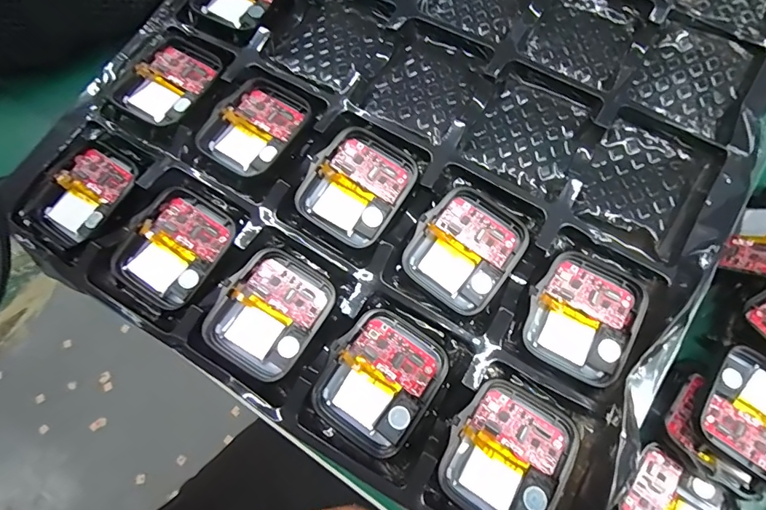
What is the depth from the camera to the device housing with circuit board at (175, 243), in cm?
17.0
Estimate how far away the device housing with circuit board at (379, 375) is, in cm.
15.1
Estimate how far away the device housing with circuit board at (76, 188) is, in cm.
17.8
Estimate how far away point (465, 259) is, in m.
0.160
